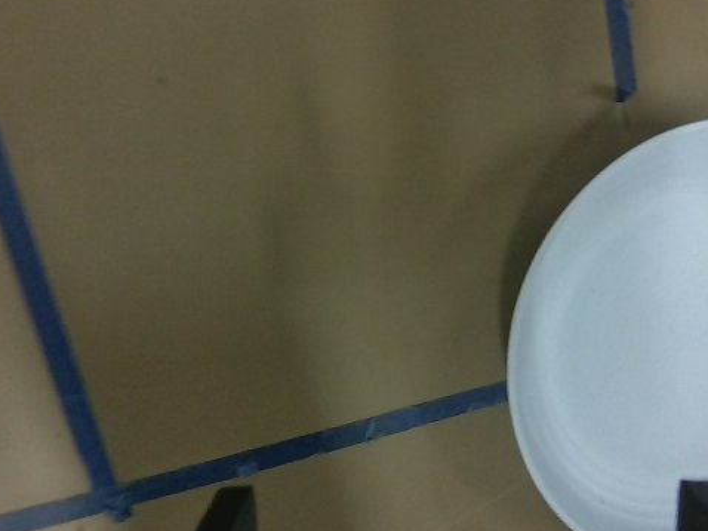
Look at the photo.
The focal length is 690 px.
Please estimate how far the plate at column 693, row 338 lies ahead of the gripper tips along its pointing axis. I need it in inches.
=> around 6 inches
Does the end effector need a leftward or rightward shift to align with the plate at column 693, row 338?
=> right
